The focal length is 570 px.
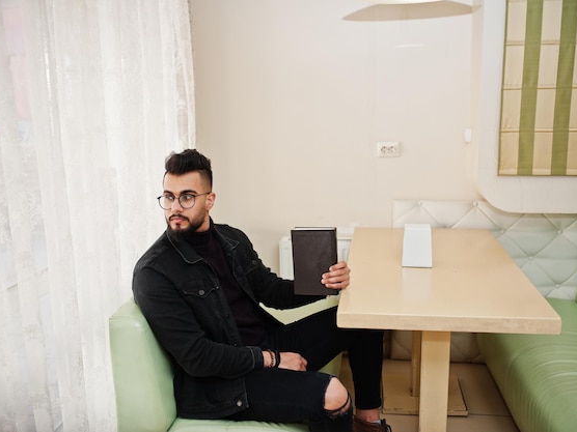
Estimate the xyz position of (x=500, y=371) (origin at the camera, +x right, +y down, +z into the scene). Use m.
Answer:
(0.93, 0.68, 2.49)

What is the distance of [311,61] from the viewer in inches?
116

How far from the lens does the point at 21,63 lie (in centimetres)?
159

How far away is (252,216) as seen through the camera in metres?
3.13

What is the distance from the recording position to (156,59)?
238cm

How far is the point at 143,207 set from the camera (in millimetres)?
2232

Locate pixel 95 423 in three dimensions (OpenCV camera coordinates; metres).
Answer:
(-0.70, 0.76, 2.06)

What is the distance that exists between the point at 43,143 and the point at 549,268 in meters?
2.41

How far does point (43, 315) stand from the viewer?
1812 millimetres

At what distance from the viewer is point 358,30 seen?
9.42ft

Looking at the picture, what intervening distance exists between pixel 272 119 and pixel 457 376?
1.64m

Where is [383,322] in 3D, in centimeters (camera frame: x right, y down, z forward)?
(29, 32, 171)

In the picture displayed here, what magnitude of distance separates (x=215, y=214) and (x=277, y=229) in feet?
1.18

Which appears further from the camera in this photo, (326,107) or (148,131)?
(326,107)

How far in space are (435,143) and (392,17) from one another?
26.4 inches

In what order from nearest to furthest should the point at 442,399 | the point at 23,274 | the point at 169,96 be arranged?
1. the point at 23,274
2. the point at 442,399
3. the point at 169,96

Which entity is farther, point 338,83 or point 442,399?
point 338,83

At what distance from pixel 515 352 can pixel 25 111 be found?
81.1 inches

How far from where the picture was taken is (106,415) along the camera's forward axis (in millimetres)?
2074

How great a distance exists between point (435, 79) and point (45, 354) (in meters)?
2.18

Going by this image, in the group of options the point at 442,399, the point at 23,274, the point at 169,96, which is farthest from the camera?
the point at 169,96

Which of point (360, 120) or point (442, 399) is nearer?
point (442, 399)

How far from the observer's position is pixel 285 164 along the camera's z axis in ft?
10.0
